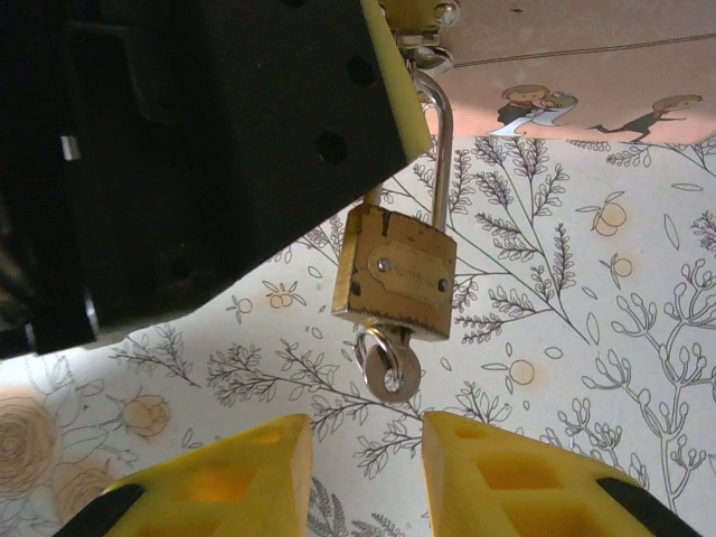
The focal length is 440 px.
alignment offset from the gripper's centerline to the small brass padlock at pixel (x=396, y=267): right 1 centimeter / up 3 centimeters
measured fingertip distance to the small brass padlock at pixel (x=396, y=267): 4 centimeters
